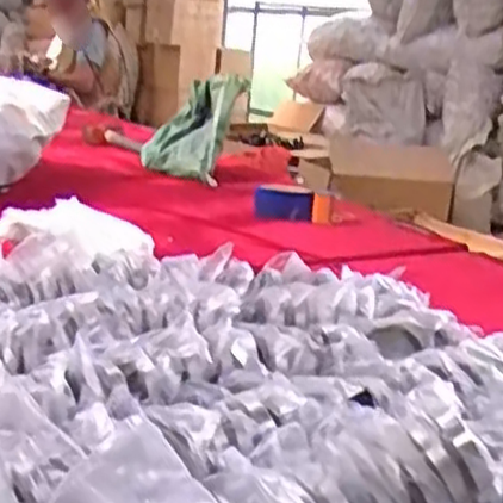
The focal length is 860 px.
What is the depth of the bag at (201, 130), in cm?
197.0
